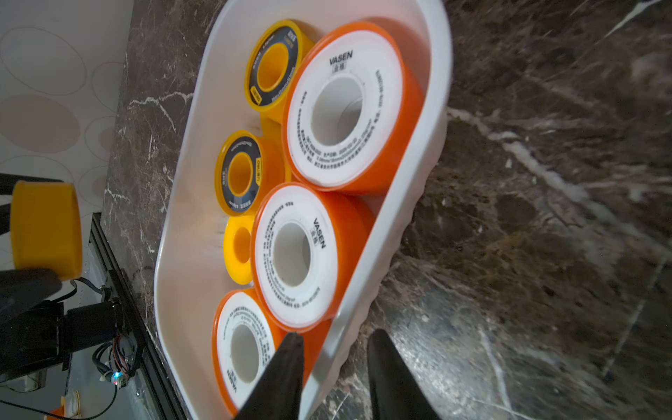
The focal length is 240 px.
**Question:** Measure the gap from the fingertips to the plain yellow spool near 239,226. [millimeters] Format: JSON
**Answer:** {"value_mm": 133}

